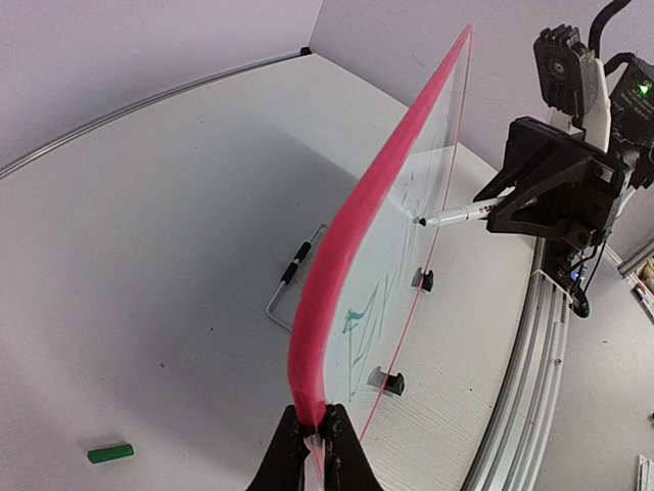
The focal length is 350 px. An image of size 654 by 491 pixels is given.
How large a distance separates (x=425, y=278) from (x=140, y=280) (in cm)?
34.8

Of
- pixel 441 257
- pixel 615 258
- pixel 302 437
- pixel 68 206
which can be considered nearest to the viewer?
pixel 302 437

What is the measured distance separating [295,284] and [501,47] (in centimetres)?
67.6

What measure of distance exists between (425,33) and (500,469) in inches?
33.50

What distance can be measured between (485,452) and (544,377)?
0.525ft

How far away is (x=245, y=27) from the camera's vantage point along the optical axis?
64.8cm

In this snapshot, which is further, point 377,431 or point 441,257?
point 441,257

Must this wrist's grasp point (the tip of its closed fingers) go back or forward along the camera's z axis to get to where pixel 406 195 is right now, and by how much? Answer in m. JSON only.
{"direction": "forward", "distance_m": 0.019}

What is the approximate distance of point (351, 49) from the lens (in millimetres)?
833

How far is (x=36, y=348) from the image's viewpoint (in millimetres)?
258

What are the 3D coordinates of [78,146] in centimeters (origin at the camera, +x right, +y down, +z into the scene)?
(-36.2, -13.9, 42.7)

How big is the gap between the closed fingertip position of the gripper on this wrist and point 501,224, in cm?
16.1

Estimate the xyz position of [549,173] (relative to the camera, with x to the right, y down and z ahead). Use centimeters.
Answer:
(14.4, -4.1, 18.2)

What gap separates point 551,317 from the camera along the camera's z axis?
1.577 feet

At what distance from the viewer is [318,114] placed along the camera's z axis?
64.8 centimetres

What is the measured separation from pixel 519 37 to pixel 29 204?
933 millimetres

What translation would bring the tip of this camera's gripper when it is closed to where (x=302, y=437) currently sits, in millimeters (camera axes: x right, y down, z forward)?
(-4, -4, -19)

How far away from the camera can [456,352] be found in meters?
0.404

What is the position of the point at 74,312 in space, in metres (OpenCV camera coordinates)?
(-0.254, 0.076, 0.295)

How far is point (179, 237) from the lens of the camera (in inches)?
15.36

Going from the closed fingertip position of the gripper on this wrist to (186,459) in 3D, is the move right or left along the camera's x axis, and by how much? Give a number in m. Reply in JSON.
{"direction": "left", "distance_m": 0.117}

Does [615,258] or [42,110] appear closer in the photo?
[42,110]

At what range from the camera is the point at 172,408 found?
10.88 inches

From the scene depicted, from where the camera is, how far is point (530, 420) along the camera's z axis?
1.157ft

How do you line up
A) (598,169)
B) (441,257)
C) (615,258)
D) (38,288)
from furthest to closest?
(615,258) → (441,257) → (38,288) → (598,169)

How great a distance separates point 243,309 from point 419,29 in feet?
2.426

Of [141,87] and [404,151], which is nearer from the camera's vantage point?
[404,151]
